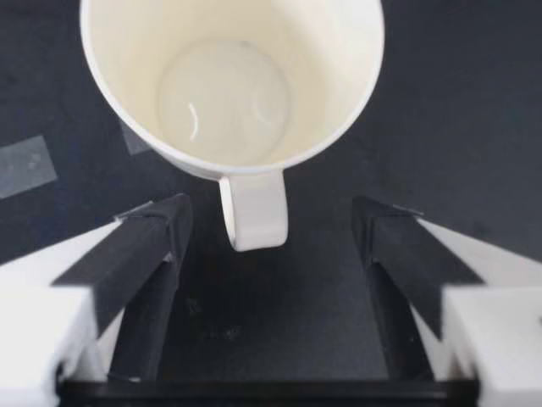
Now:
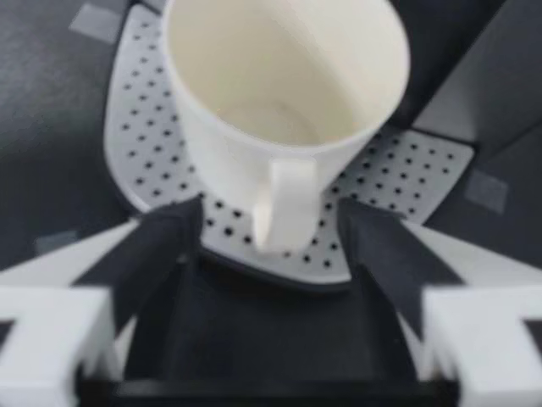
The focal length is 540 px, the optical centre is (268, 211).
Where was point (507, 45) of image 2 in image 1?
out of view
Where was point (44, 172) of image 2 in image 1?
out of view
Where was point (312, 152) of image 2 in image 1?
moved
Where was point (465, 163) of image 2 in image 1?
out of view
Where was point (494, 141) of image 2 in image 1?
out of view
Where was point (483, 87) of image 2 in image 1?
out of view
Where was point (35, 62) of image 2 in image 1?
out of view
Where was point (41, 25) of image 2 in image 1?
out of view
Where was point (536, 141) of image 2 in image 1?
out of view
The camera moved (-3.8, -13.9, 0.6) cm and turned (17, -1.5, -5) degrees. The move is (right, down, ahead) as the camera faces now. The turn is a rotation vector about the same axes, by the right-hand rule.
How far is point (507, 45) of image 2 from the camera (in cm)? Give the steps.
In image 1: out of view, so can't triangulate
Estimated depth ≈ 19.9 cm
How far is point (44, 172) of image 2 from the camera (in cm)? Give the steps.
In image 1: out of view, so can't triangulate
Estimated depth ≈ 26.8 cm
